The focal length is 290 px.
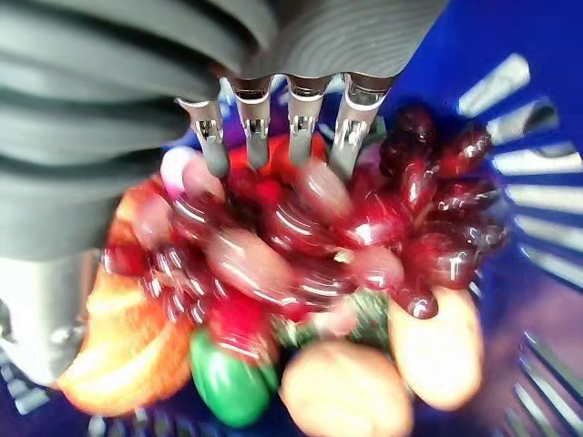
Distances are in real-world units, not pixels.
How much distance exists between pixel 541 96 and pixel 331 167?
9.1 cm

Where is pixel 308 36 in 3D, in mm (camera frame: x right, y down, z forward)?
(7, -44, 64)

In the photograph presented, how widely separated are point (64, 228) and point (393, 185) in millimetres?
123

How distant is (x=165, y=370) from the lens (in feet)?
0.83

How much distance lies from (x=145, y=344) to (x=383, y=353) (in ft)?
0.65

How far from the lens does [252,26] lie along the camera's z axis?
0.175 ft

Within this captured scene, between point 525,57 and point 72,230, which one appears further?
point 525,57

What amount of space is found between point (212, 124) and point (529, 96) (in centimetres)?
13.5

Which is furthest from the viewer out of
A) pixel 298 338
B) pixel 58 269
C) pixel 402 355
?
pixel 298 338

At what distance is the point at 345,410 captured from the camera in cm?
22.1

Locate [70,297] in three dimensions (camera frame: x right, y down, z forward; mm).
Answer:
(-73, 22, 102)

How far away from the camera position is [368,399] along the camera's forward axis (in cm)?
21.9

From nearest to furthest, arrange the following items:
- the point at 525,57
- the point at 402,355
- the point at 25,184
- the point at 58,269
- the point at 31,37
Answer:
the point at 31,37 < the point at 25,184 < the point at 58,269 < the point at 525,57 < the point at 402,355

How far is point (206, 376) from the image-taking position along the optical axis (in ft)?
0.85

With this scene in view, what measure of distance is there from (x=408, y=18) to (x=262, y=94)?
0.195ft

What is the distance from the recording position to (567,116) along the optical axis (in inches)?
4.62

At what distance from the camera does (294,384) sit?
251mm

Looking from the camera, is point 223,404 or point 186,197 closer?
point 186,197

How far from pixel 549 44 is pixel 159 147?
140 millimetres

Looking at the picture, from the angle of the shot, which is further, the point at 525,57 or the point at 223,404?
the point at 223,404

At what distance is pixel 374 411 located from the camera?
0.707ft

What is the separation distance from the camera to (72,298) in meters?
0.10

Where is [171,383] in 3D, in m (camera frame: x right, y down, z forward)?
(-0.095, 0.135, 0.263)
